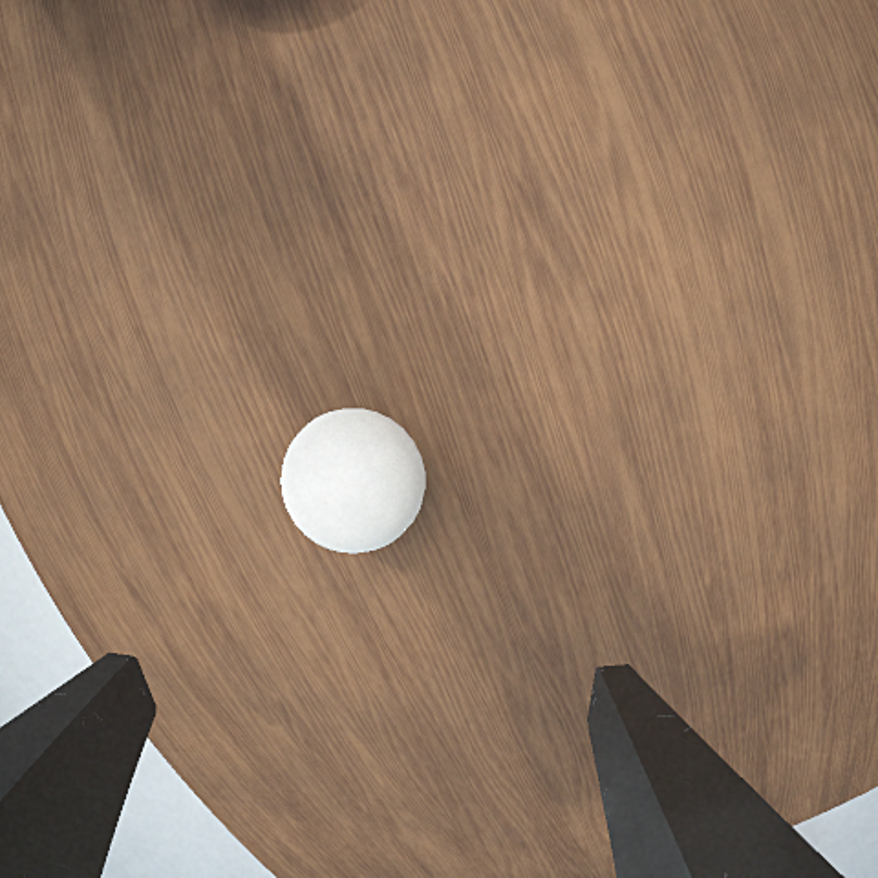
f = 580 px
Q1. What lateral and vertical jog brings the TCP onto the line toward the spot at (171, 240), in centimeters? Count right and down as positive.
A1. [-10.5, -8.7]

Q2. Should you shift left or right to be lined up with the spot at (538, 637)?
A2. right

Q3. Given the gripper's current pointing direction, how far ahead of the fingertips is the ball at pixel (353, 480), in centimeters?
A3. 10.4

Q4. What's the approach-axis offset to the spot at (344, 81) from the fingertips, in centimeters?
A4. 16.3

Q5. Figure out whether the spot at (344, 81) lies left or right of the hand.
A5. left

